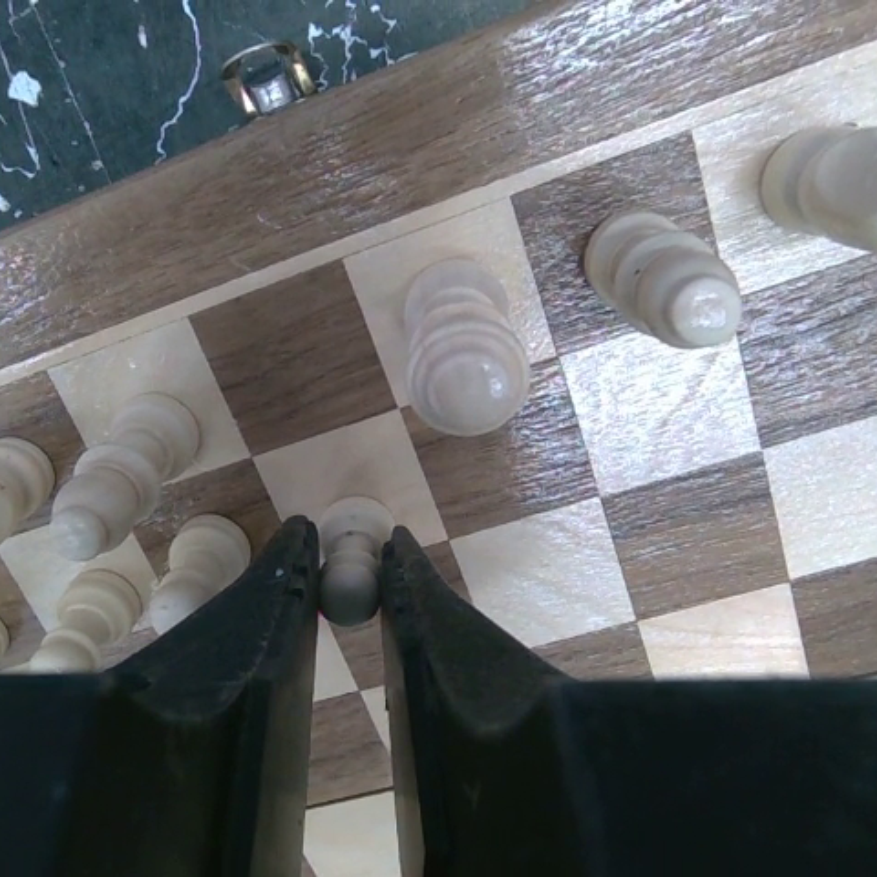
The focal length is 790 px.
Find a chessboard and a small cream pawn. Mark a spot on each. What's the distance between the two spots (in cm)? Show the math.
Chessboard: pixel (812, 501), depth ≈ 14.9 cm
Small cream pawn: pixel (662, 278), depth ≈ 10.1 cm
Gap in the image plane ≈ 5.7 cm
Depth gap = 14.9 - 10.1 = 4.8 cm
Straight-line distance = sqrt(gap in the image plane^2 + depth gap^2) = sqrt(5.7^2 + 4.8^2) = 7.5 cm
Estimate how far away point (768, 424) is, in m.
0.14
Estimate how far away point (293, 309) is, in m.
0.14
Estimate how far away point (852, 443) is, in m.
0.14
